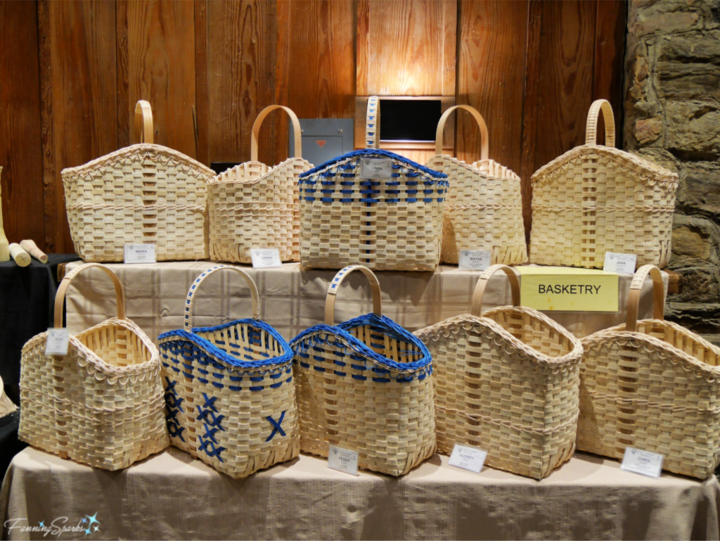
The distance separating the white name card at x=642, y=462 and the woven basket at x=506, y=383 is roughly 0.36 m.
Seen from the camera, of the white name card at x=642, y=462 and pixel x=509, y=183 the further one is pixel x=509, y=183.
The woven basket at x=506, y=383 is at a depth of 1.60 m.
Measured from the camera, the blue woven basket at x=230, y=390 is 1.56 m away.
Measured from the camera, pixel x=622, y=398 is 1.65 m away.
